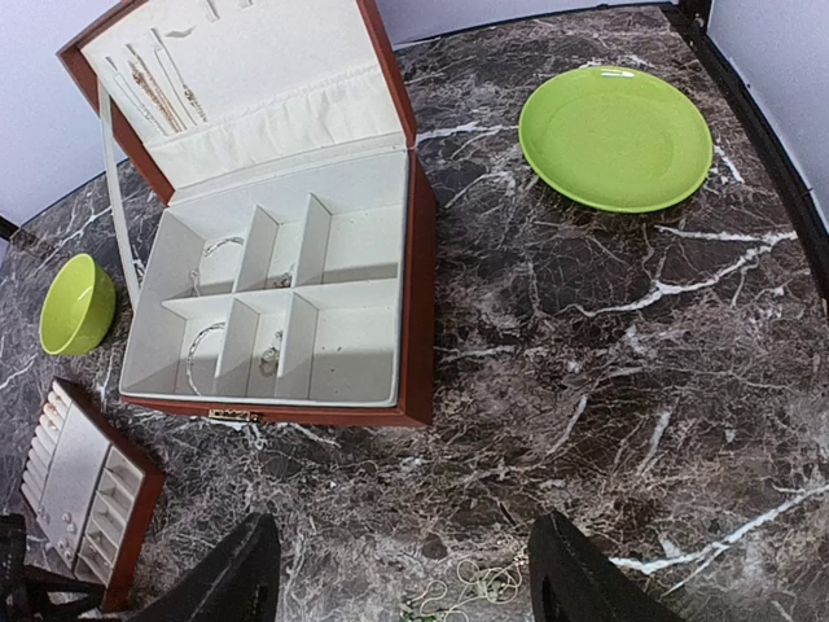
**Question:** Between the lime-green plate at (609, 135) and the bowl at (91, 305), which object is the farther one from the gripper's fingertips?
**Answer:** bowl

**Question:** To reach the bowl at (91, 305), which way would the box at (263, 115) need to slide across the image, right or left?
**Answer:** left

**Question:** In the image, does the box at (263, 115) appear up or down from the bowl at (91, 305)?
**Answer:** up

